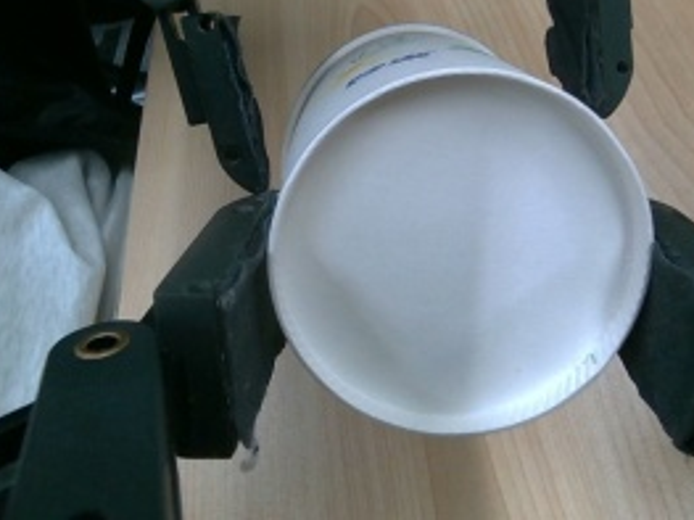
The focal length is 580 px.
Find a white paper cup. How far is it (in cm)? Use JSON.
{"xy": [460, 249], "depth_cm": 8.1}
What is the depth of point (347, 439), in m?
0.196
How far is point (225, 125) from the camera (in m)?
0.123
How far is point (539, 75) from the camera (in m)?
0.274
